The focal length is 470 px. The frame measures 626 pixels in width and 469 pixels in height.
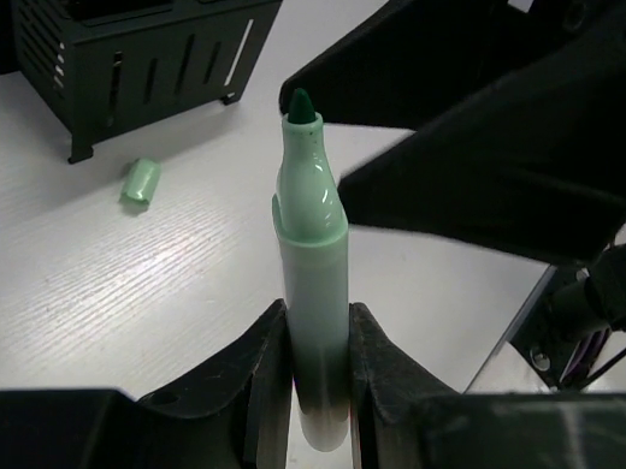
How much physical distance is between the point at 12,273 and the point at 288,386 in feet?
1.093

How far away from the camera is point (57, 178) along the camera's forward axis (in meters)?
0.389

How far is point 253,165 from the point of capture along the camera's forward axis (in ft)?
1.577

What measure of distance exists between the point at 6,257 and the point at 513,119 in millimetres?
357

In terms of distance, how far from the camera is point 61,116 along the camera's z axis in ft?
1.310

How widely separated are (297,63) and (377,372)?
550 mm

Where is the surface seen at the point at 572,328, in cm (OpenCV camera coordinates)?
(30.7, 11.2, 53.3)

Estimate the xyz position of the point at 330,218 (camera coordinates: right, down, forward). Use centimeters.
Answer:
(0.3, -0.3, 9.0)

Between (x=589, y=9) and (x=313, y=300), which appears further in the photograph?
(x=589, y=9)

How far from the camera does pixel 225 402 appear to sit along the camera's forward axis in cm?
7.1

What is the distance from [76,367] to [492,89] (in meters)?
0.326

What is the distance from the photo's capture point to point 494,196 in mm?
125

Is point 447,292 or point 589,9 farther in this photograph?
point 447,292

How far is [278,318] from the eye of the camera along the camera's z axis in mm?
123

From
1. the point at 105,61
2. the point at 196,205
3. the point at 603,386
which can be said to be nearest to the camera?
the point at 105,61

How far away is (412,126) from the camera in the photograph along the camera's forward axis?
0.189 metres

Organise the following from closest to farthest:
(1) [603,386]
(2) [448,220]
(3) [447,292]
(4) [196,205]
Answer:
(2) [448,220]
(4) [196,205]
(3) [447,292]
(1) [603,386]

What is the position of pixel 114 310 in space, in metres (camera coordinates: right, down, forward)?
(-0.148, 0.058, 0.359)

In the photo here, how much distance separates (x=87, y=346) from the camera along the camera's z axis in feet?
1.112

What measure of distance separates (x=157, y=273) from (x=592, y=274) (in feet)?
1.459

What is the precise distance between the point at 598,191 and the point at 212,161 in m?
0.385

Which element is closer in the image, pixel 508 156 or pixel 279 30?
pixel 508 156

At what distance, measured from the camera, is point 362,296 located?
18.18 inches
